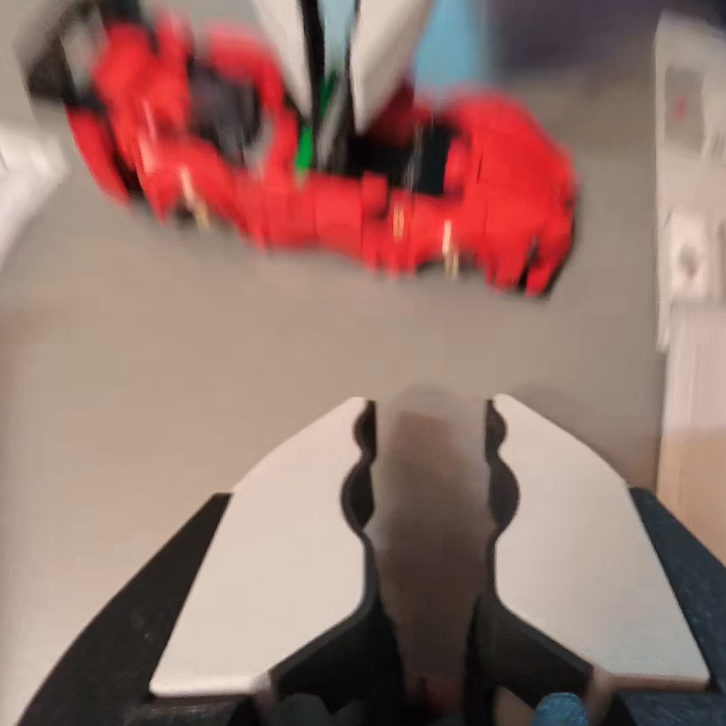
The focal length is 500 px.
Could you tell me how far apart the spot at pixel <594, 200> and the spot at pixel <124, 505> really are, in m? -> around 0.212 metres
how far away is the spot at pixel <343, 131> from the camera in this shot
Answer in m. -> around 0.188 metres
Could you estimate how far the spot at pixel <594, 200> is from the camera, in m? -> around 0.215 metres
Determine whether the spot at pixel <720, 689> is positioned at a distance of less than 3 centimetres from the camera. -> nope
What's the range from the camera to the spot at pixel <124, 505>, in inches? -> around 6.1 inches
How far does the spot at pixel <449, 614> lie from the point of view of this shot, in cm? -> around 13.6 centimetres
